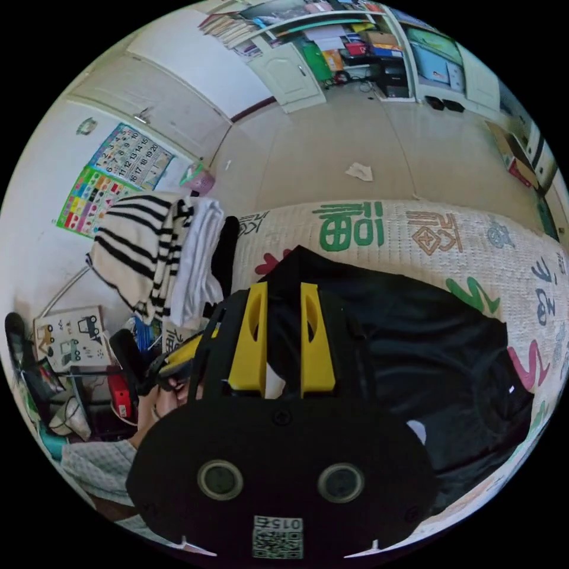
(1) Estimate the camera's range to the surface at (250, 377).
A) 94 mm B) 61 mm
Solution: B)
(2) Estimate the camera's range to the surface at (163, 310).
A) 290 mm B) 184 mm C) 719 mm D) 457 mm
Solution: B)
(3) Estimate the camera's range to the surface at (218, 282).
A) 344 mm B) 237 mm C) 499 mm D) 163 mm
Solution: B)
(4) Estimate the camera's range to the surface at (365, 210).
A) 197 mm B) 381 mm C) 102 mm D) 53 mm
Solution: A)
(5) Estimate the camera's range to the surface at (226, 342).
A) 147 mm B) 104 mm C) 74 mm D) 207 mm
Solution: C)
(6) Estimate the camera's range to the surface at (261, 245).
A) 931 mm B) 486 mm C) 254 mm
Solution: C)
